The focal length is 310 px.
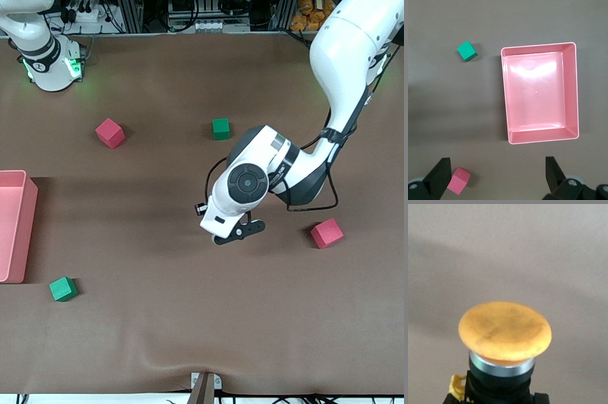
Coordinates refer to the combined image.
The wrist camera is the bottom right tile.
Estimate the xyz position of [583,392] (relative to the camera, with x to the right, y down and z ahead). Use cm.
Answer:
(7.7, 9.0, 31.3)

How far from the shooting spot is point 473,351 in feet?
0.426

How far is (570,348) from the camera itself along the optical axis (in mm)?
293

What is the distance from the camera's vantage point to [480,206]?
242 mm

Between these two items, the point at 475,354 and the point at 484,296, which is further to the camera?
the point at 484,296

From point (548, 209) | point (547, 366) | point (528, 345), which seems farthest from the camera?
point (547, 366)

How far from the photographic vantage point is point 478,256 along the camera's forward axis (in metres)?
0.258

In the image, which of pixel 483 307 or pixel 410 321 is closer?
pixel 483 307

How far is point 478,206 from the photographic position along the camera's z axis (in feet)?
0.795

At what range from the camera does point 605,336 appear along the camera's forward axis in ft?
0.948

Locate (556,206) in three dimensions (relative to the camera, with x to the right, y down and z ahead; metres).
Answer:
(0.039, -0.077, 0.244)

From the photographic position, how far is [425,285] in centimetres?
26.6

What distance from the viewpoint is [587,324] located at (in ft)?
0.931

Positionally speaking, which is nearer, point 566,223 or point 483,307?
point 483,307

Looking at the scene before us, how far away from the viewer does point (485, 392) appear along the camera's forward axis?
134 mm

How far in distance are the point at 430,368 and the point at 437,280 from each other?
0.295 ft

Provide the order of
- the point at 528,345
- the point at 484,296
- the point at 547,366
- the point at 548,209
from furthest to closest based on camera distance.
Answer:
the point at 547,366 → the point at 484,296 → the point at 548,209 → the point at 528,345

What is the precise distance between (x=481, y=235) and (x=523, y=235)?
0.110 feet

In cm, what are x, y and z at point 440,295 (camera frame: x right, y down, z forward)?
(-5.9, -0.8, 27.0)

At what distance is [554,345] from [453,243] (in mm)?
131

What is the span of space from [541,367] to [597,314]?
7.5 centimetres

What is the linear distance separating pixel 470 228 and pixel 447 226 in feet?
0.060

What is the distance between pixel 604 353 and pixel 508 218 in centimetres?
15.6
